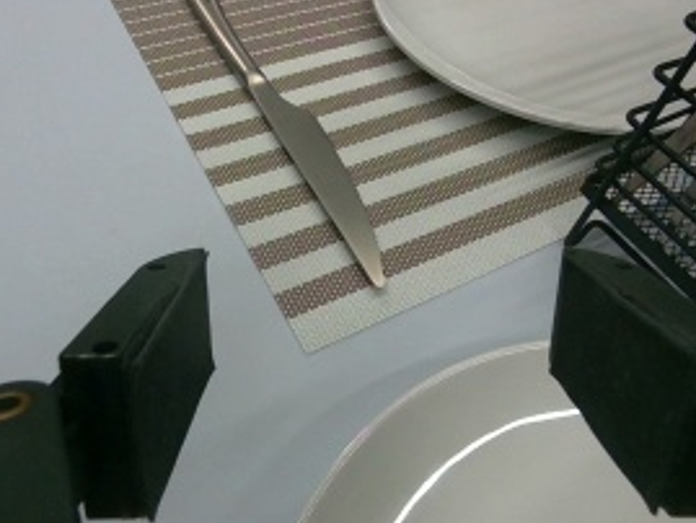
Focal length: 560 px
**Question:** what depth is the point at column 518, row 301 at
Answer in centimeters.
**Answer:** 20.9 cm, roughly.

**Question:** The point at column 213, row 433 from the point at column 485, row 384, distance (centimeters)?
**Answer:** Somewhere around 8.3 cm.

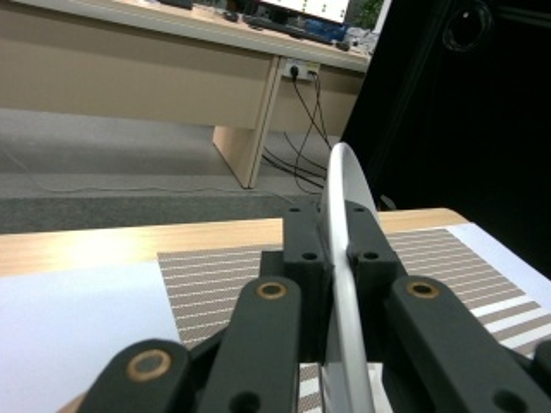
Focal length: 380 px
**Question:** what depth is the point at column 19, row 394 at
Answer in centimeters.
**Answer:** 24.8 cm, roughly.

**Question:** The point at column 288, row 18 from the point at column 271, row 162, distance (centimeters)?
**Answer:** Somewhere around 79.8 cm.

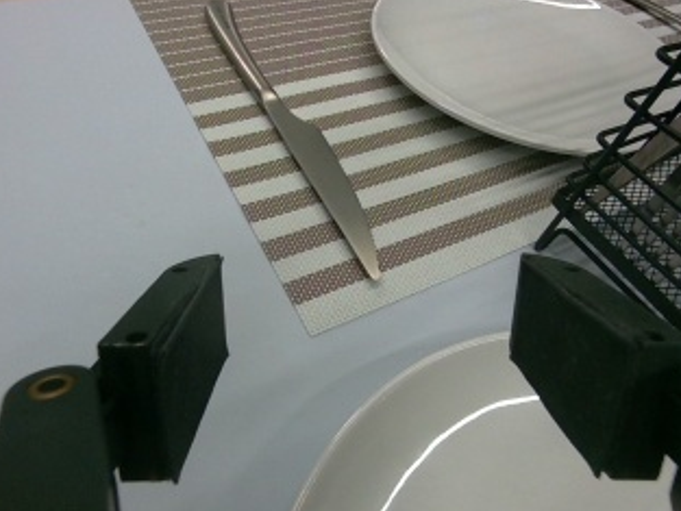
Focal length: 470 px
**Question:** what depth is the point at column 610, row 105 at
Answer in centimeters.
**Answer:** 29.0 cm, roughly.

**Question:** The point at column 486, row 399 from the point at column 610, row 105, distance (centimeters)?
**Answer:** Somewhere around 22.3 cm.

